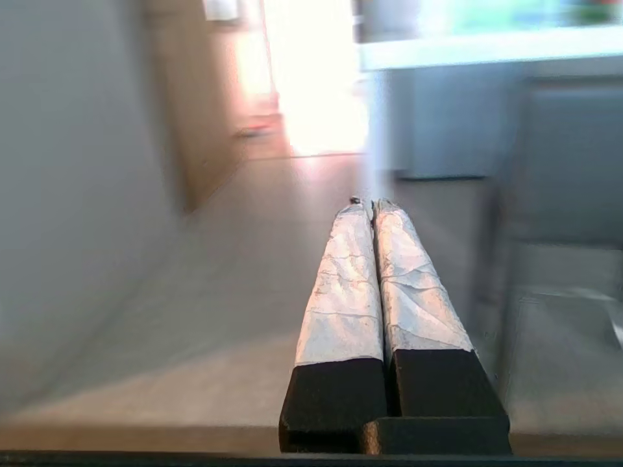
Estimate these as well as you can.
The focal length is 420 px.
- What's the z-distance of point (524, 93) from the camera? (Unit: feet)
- 1.9 ft.
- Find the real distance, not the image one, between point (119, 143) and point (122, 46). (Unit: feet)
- 1.4 ft.
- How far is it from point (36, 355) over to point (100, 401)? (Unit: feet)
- 0.8 ft.
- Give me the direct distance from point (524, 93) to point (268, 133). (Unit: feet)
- 11.5 ft.
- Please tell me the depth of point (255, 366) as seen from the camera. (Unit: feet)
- 4.2 ft.
